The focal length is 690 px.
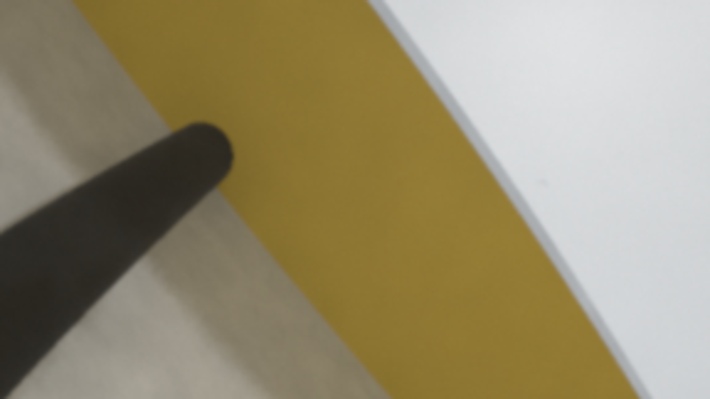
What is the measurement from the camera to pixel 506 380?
3.120 feet

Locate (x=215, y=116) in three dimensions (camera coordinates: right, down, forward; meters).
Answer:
(-0.182, -0.109, 0.883)

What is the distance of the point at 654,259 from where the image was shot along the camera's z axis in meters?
0.109

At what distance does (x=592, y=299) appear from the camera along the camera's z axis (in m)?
0.111

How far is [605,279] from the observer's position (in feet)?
0.362

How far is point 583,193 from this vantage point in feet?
0.350

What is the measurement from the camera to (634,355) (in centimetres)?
11.3

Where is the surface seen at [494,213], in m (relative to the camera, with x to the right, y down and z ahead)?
(0.182, 0.017, 0.887)

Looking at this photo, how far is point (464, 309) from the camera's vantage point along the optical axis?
92.7 cm

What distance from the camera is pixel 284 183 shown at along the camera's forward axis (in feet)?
2.952

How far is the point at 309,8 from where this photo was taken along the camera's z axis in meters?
0.838
